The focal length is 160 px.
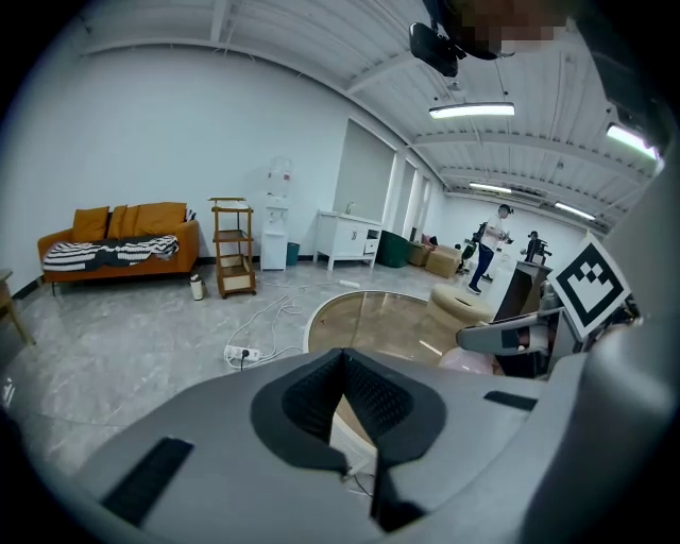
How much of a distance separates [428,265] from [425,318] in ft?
10.714

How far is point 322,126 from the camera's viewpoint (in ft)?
5.964

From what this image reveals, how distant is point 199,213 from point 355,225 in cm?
192.9

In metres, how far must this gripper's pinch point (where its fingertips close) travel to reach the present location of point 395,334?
0.590

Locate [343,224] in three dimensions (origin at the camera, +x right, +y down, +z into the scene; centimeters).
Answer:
(5.0, -59.8, 204.8)

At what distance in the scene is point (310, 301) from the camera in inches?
52.05

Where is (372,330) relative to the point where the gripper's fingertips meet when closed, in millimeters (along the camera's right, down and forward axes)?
(125, 193, 515)

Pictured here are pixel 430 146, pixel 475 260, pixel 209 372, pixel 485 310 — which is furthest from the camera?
pixel 475 260

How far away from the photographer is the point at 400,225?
3.917m

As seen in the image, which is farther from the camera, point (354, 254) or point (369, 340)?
point (354, 254)

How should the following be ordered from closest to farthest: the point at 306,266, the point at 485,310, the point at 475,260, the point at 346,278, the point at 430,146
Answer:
the point at 485,310
the point at 346,278
the point at 306,266
the point at 430,146
the point at 475,260

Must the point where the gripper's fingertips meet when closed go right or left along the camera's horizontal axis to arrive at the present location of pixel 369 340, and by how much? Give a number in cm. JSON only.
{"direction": "right", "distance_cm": 11.2}

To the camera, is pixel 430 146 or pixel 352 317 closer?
pixel 352 317

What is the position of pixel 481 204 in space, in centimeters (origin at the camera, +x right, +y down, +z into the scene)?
(437.3, -203.8, 379.7)

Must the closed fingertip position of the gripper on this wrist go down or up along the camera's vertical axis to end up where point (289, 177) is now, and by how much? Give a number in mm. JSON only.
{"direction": "up", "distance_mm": 1080}

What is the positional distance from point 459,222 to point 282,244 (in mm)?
5395

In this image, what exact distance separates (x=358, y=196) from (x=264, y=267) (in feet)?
6.721

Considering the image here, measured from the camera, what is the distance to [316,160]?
1.968 m

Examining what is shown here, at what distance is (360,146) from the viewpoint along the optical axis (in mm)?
2378

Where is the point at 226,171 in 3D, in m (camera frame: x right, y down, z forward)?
(-1.247, -1.095, 1.395)

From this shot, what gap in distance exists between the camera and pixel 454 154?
2773 mm

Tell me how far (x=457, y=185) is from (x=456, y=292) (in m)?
5.879

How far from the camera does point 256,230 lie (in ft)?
6.056

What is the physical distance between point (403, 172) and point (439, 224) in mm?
2792

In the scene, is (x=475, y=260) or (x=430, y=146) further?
(x=475, y=260)

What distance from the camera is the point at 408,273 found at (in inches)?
112.12

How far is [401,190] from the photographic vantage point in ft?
11.461
